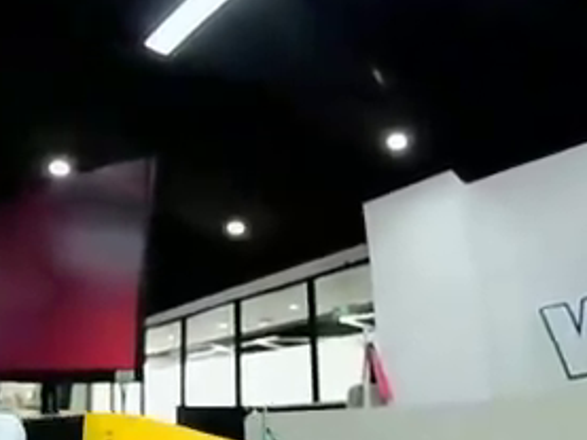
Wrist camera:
**Question:** does the camera sit more than 1000mm from pixel [382, 250]
A. Yes
B. No
**Answer:** A. Yes

**Question:** Give me the depth of pixel [70, 339].
A. 584mm
B. 1100mm
C. 310mm
**Answer:** A. 584mm

**Question:** How far away does pixel [77, 326] sit from the point where this was shot?
A. 265mm
B. 395mm
C. 590mm
D. 880mm
**Answer:** C. 590mm

**Question:** Could you work out the distance between pixel [117, 214] and pixel [382, 250]?
A. 4796mm
B. 2526mm
C. 9106mm
**Answer:** B. 2526mm

**Question:** Report the depth value at pixel [371, 328].
A. 7722mm
B. 1733mm
C. 3658mm
**Answer:** C. 3658mm

**Question:** Pixel [145, 185] — depth?
A. 245mm
B. 405mm
C. 668mm
D. 1103mm
**Answer:** C. 668mm

**Question:** What depth does the camera see pixel [117, 214] at?
A. 1061mm
B. 407mm
C. 657mm
**Answer:** C. 657mm

